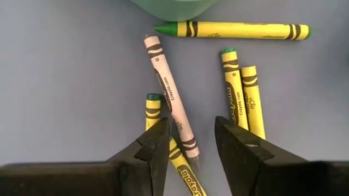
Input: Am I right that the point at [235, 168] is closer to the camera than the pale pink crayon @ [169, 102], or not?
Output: Yes.
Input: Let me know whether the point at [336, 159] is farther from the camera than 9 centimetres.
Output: Yes.
